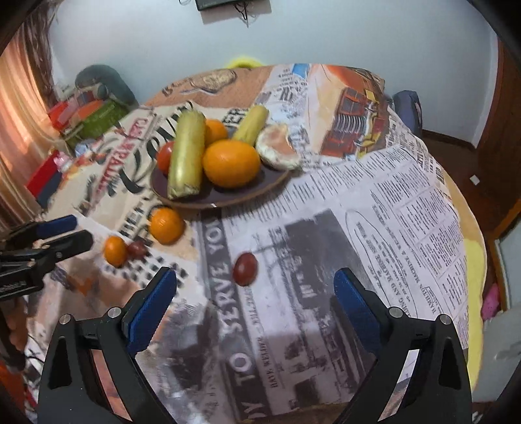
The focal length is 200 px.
the small red fruit, width
Give it in cm.

2.1 centimetres

how far away is the plate from the camera in this shot
Give it in cm.

22.5 centimetres

